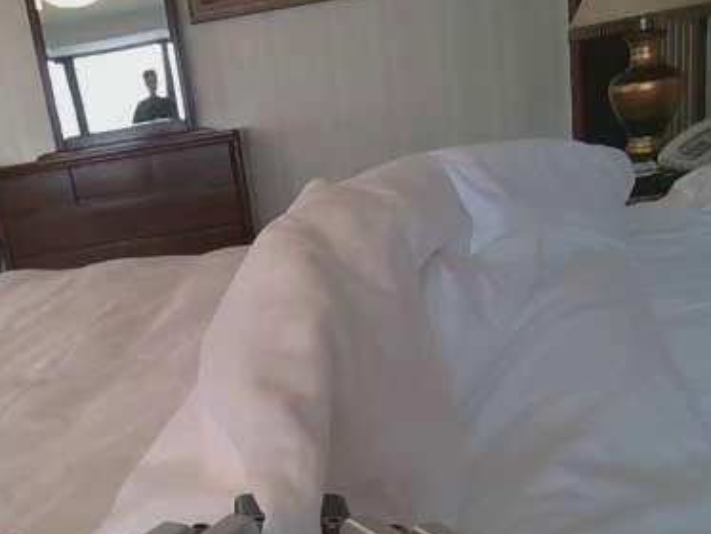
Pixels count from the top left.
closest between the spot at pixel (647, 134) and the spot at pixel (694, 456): The spot at pixel (694, 456)
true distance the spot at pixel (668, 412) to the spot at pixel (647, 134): 219 centimetres
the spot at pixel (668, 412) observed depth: 50 centimetres
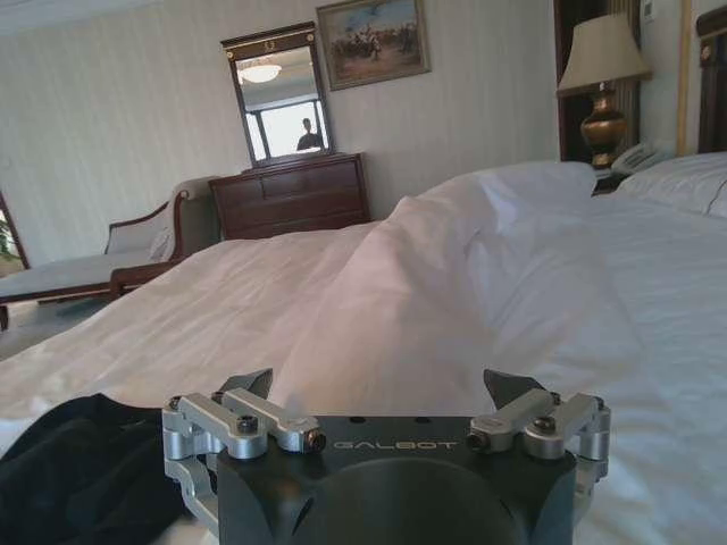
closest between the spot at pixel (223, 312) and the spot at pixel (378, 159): The spot at pixel (223, 312)
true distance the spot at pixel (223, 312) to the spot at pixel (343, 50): 305 centimetres
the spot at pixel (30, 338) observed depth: 320 centimetres
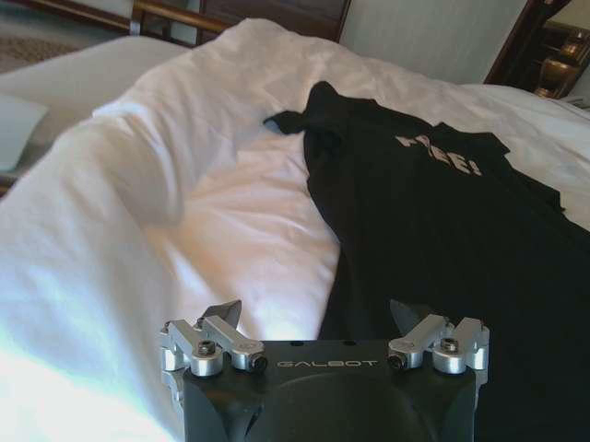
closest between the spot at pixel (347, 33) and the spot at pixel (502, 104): The spot at pixel (502, 104)
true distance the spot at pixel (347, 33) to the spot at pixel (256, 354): 378 centimetres
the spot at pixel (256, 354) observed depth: 13 centimetres
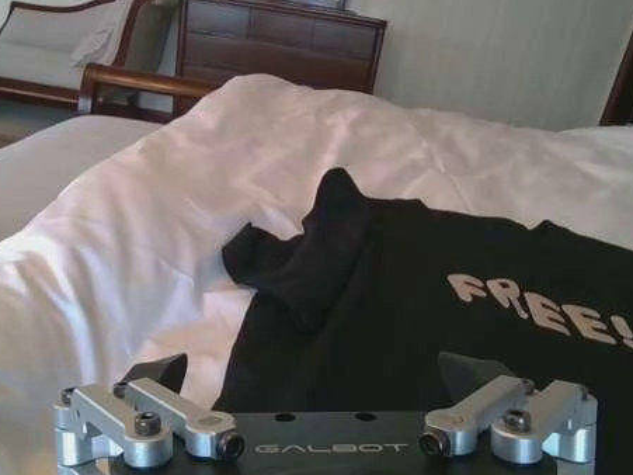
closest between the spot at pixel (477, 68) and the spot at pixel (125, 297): The spot at pixel (125, 297)
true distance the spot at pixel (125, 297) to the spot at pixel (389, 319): 20 centimetres
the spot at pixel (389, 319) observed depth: 43 centimetres
